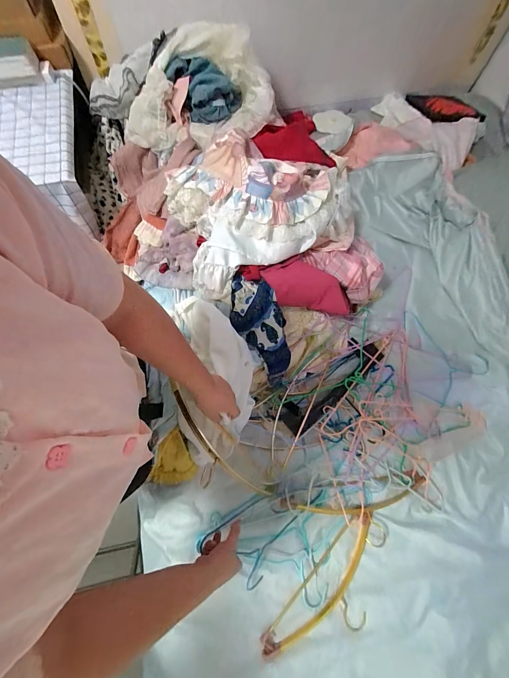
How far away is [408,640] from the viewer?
612 millimetres

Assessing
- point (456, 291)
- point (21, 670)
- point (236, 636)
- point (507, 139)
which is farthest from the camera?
point (507, 139)

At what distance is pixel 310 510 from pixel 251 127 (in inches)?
40.40

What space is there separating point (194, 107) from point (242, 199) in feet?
1.10

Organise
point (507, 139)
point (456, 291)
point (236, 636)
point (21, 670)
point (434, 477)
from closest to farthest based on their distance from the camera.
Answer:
point (21, 670) → point (236, 636) → point (434, 477) → point (456, 291) → point (507, 139)

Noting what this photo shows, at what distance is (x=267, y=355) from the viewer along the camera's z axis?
0.74 m

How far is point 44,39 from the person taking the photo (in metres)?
0.76

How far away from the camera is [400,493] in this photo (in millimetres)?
716

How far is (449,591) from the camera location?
626mm

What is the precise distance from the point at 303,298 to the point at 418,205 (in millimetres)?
607

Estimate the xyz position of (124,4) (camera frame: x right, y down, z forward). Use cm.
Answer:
(-38.1, -97.4, 85.3)

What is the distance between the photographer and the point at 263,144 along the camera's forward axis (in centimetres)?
84.5

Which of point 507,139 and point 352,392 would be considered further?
point 507,139

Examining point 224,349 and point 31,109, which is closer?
point 224,349

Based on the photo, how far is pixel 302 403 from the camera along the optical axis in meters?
0.79

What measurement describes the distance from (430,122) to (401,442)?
1.13m

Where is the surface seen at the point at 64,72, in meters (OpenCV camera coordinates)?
(-0.527, -0.738, 0.807)

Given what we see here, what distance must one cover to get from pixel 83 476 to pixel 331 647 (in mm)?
716

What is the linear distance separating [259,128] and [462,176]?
764mm

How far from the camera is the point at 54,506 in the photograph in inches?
8.09

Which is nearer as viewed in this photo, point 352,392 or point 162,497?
point 162,497

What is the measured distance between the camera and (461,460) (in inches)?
29.79

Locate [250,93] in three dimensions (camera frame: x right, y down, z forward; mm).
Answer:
(-14, -707, 849)
